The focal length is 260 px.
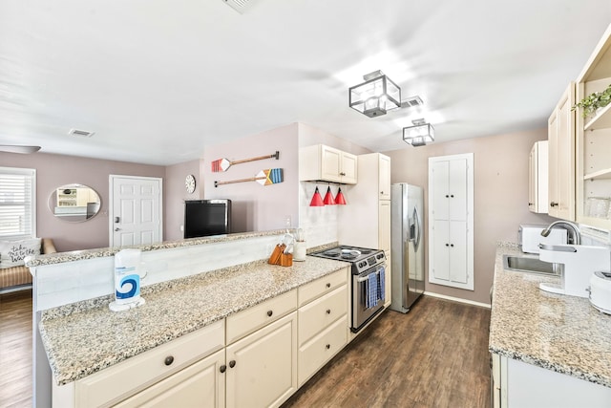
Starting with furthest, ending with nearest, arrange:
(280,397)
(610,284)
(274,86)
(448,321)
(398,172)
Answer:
(398,172), (448,321), (274,86), (280,397), (610,284)

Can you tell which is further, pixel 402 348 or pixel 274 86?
pixel 402 348

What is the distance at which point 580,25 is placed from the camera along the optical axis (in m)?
1.38

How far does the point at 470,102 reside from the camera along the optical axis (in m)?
2.44

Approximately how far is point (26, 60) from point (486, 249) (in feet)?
16.5

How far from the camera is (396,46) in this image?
1.57 m

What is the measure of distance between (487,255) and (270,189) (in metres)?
3.13

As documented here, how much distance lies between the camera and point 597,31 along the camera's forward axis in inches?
55.5

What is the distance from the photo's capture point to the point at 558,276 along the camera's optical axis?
6.62 feet

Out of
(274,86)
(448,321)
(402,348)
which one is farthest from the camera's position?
(448,321)

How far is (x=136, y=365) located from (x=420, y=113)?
9.84 ft

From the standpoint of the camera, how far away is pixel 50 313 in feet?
4.30

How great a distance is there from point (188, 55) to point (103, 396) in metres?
1.85

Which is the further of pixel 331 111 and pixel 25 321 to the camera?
pixel 25 321

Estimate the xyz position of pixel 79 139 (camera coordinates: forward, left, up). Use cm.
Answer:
(362, 316, 91)

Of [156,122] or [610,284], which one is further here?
[156,122]

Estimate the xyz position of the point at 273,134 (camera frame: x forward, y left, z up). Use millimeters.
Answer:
(3277, 405, 883)

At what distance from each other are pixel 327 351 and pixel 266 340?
84 centimetres

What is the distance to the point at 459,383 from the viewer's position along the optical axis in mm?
2141

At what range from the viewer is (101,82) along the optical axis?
6.62 ft

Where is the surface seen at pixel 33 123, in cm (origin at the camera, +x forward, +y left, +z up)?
(292, 307, 91)

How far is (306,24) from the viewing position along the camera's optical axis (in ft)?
4.59

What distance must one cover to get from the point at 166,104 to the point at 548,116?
12.9ft
